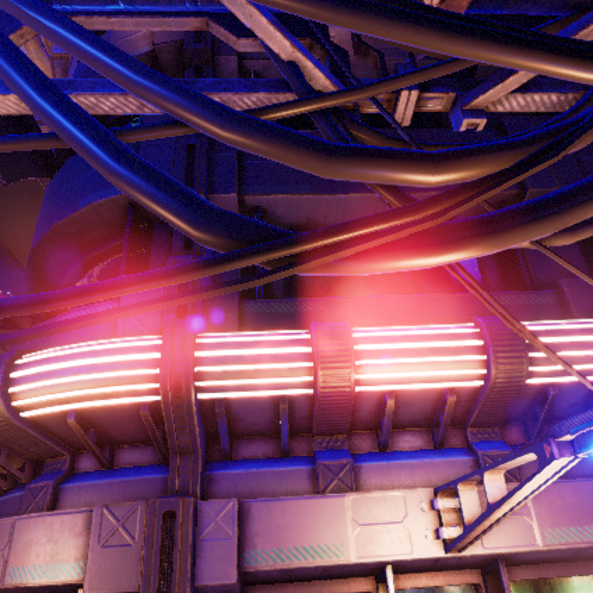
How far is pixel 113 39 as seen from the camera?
28.0 ft

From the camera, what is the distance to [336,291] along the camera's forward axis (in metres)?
6.54

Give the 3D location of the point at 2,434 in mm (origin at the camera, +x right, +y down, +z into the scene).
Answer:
(-3297, 1573, 4937)

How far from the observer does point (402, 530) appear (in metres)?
4.23

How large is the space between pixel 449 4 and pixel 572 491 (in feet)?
15.4

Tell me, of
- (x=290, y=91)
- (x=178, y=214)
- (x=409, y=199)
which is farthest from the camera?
(x=290, y=91)

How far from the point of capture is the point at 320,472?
15.4ft

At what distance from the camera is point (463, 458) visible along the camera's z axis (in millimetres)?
4909

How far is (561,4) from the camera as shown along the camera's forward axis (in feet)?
12.6

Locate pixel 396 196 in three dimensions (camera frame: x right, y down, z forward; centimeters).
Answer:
(64, -61, 293)

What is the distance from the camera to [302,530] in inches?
166

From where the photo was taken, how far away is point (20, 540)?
4285mm

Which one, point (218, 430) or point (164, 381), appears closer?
point (164, 381)

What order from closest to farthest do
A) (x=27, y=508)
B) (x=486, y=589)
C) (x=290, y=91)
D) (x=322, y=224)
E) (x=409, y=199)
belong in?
1. (x=409, y=199)
2. (x=290, y=91)
3. (x=486, y=589)
4. (x=27, y=508)
5. (x=322, y=224)

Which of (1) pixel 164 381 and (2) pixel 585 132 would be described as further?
(1) pixel 164 381

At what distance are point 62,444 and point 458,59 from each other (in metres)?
5.51

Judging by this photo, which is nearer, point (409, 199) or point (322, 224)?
point (409, 199)

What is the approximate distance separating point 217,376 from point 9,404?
7.48 feet

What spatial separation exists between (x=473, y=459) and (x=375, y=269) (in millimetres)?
3826

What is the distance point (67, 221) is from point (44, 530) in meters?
4.26

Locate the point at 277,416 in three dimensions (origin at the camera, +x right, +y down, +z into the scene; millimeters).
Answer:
(-207, 1368, 4903)

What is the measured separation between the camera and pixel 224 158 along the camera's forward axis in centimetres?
666

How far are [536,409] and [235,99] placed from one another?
4558mm
